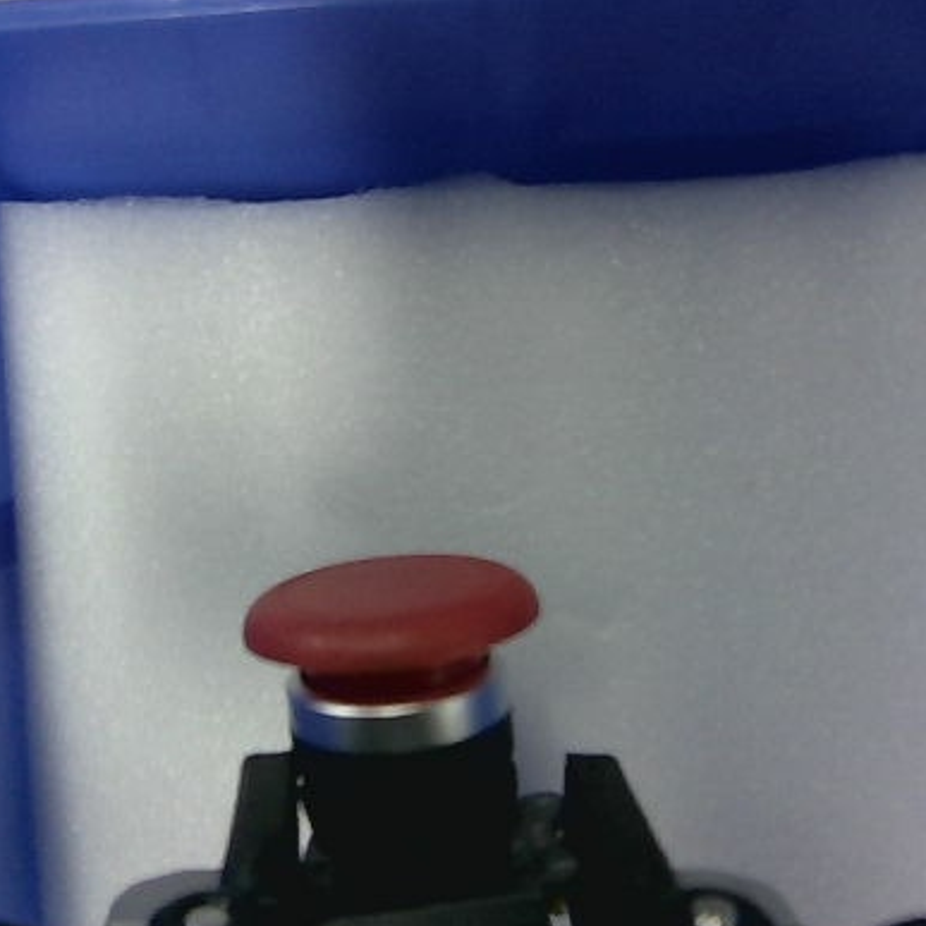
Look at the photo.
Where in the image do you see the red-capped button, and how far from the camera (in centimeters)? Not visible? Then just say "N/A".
(391, 618), 15.0 cm
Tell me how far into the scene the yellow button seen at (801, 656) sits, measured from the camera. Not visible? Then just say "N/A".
N/A
